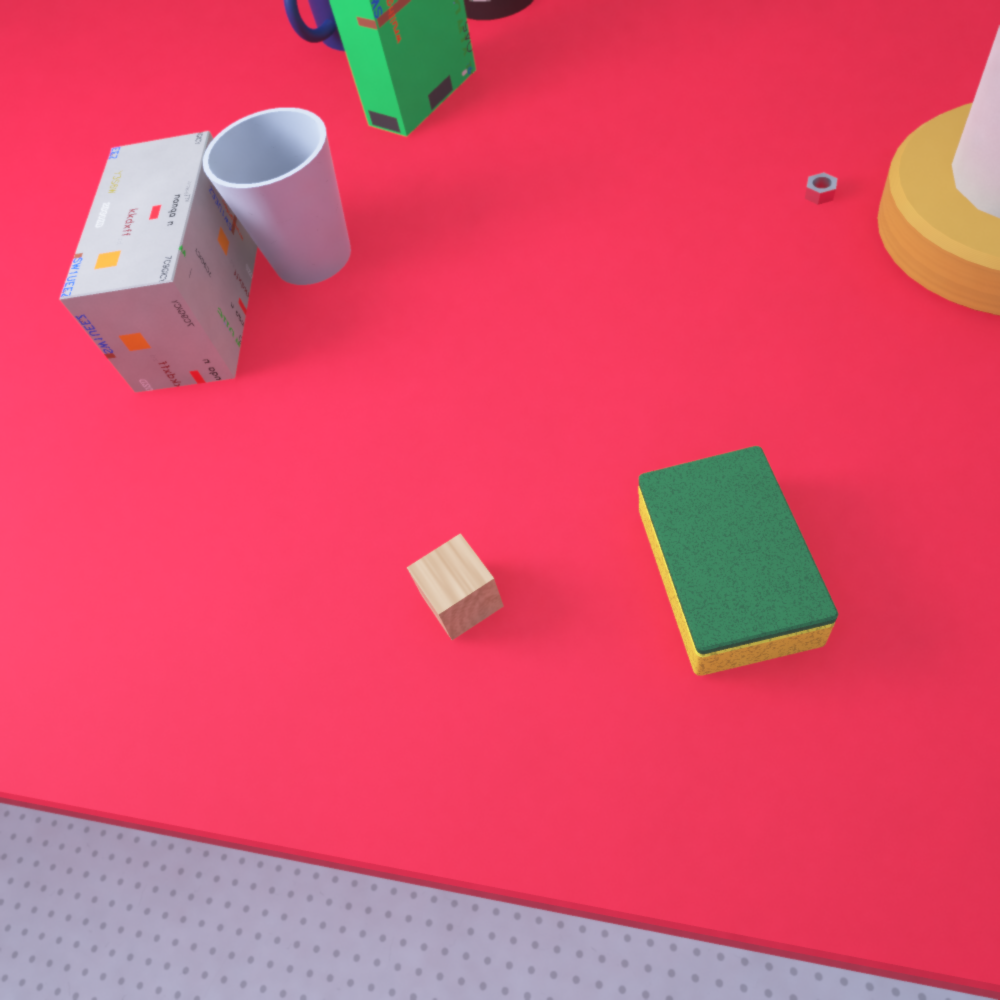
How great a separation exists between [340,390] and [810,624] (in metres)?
0.277

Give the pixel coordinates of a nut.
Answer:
(820, 188)

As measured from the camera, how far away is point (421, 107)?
585 mm

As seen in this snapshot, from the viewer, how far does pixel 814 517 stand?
37.8 centimetres

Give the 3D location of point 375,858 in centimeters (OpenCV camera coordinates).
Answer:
(-4.9, 14.2, 32.8)

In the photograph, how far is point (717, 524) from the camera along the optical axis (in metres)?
0.349

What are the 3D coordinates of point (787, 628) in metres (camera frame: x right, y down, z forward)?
(0.111, 0.050, 0.321)

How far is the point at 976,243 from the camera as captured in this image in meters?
0.405

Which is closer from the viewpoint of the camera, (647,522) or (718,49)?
(647,522)

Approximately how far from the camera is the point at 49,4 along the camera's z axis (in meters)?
0.794

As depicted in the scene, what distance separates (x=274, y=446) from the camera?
451mm

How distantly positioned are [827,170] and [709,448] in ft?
0.719

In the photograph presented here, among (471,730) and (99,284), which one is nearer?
(471,730)

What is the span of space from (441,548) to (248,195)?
0.234 metres

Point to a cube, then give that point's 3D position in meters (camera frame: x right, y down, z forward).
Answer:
[456,586], at (-0.019, 0.037, 0.355)

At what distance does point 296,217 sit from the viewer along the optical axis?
18.50 inches

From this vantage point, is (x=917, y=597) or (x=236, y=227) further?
(x=236, y=227)

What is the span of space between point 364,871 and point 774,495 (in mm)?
232

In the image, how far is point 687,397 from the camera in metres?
0.426
